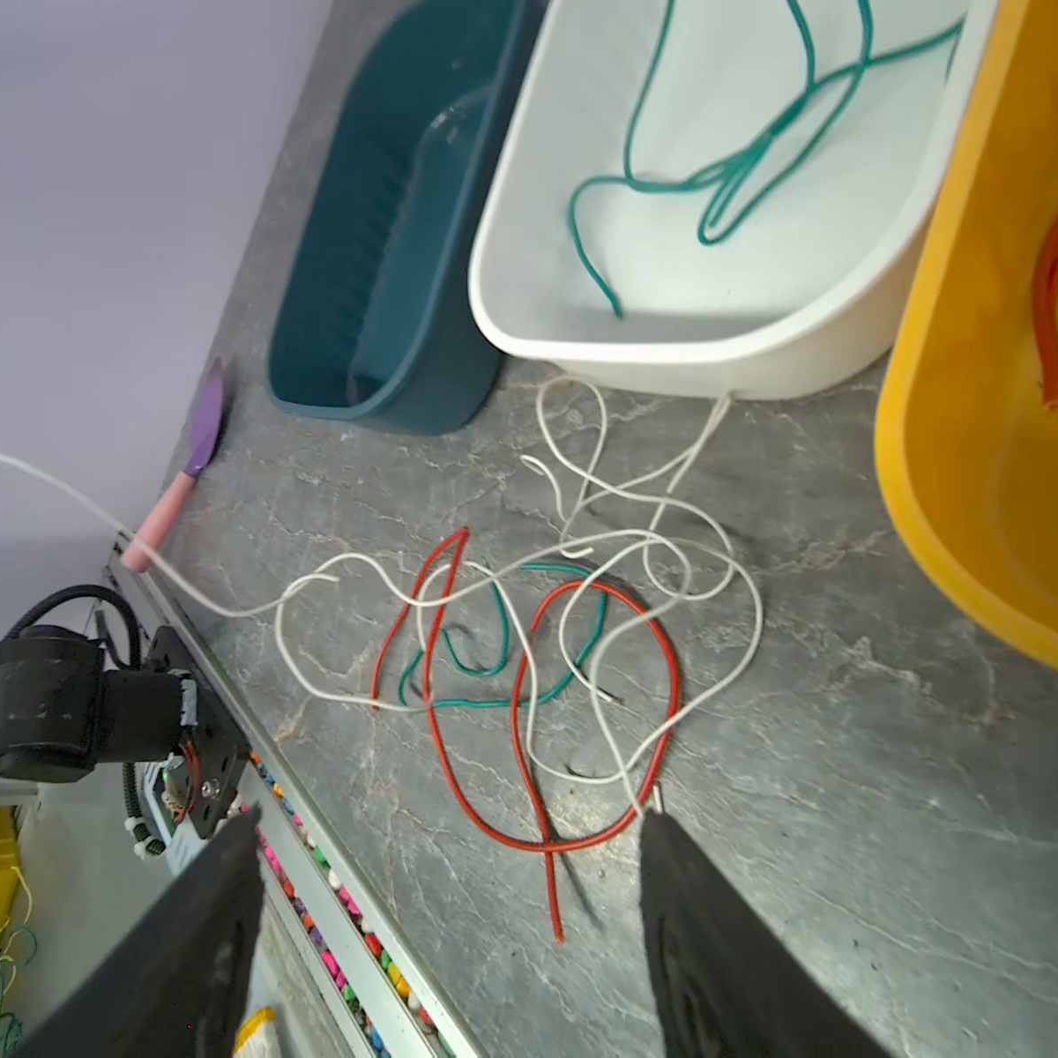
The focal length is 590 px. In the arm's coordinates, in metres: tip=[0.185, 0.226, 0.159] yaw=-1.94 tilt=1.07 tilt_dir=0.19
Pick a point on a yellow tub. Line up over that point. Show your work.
Yellow tub: at (1030, 531)
Where the gripper would land: (758, 799)
Error right in the picture ≈ 0.084 m
Error up in the picture ≈ 0.065 m
Picture right, in the arm's axes = (cos(yaw), sin(yaw)) = (cos(-1.94), sin(-1.94)) = (-0.361, -0.933)
Picture up, in the arm's axes = (-sin(yaw), cos(yaw)) = (0.933, -0.361)
Move = error right × picture right + error up × picture up = 0.084 × (-0.361, -0.933) + 0.065 × (0.933, -0.361) = (0.030, -0.102) m
Target = tip + move = (0.185, 0.226) + (0.030, -0.102) = (0.215, 0.124) m
Distance to move = √(0.030² + (-0.102)²) = 0.106 m
Lined up before moving (within 0.02 m)? 0.106 ≥ 0.02, so no
